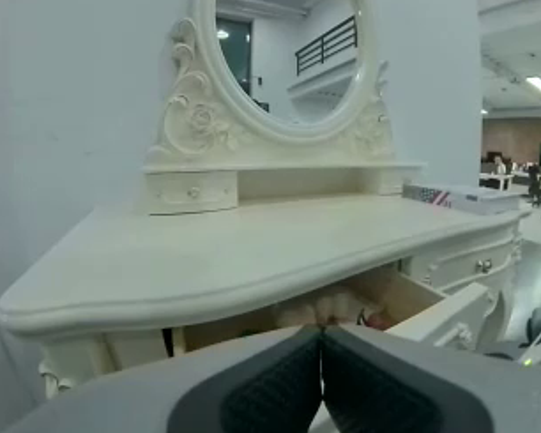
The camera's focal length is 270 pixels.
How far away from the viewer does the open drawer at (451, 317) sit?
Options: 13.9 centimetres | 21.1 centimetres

21.1 centimetres

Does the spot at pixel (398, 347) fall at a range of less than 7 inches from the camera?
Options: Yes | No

Yes

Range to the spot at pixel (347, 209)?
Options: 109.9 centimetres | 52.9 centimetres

52.9 centimetres

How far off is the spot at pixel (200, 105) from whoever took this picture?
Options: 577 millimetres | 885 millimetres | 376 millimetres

577 millimetres

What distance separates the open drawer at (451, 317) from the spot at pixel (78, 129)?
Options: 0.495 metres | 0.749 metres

0.749 metres

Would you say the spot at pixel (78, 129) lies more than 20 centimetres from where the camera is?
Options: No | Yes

Yes

